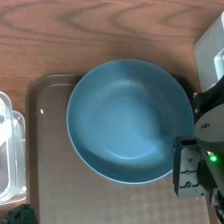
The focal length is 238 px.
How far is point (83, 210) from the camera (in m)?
0.366
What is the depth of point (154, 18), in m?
0.484
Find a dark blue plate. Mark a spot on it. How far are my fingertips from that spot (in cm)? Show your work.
Where the fingertips would meet: pixel (140, 215), depth: about 9.5 cm
Dark blue plate: pixel (126, 120), depth: about 41.4 cm
Forward = object depth - fingertip depth = 41.4 - 9.5 = 31.9 cm
Right of the fingertips: about -2.7 cm
Down from the fingertips: about -5.3 cm
Straight-line distance = sqrt(forward^2 + right^2 + down^2) = sqrt(31.9^2 + (-2.7)^2 + (-5.3)^2) = 32.4 cm
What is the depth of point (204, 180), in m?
0.253
